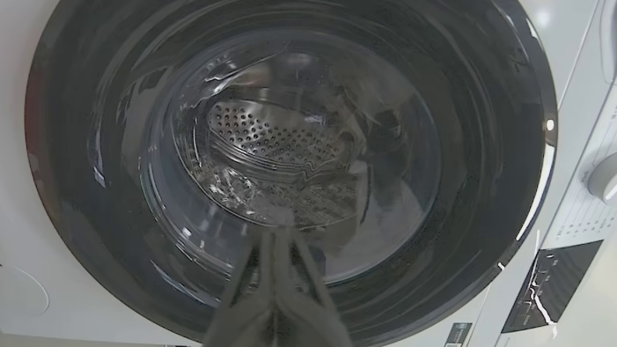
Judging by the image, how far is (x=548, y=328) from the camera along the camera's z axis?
58.7 cm

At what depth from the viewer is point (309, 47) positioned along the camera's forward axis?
37.1 centimetres

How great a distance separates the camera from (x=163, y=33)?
1.104 ft

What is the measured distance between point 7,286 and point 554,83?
2.205 ft

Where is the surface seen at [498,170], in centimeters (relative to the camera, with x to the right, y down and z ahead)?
(17.0, -0.3, 39.6)

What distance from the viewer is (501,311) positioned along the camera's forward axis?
0.561 m

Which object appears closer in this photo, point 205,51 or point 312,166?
point 205,51

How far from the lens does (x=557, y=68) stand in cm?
37.1

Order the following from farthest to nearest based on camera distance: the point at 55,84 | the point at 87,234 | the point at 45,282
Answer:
the point at 45,282 → the point at 87,234 → the point at 55,84

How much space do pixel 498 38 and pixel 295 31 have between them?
0.156 meters

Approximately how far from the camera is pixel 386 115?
411mm

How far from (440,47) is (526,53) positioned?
0.063 m

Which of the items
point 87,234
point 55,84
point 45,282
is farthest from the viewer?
point 45,282

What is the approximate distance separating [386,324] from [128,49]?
39.5cm

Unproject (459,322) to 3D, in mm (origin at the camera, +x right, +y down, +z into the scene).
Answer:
(198, 196, 572)

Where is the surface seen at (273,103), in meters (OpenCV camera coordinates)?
(-0.035, -0.069, 0.415)

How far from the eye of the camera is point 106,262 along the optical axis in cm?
44.9

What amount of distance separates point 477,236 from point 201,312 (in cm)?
31.3

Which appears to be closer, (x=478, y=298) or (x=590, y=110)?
(x=590, y=110)

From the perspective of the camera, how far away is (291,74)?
15.55 inches

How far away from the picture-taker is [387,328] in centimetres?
49.8

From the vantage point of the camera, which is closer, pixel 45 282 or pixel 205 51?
pixel 205 51

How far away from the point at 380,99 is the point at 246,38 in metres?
0.135
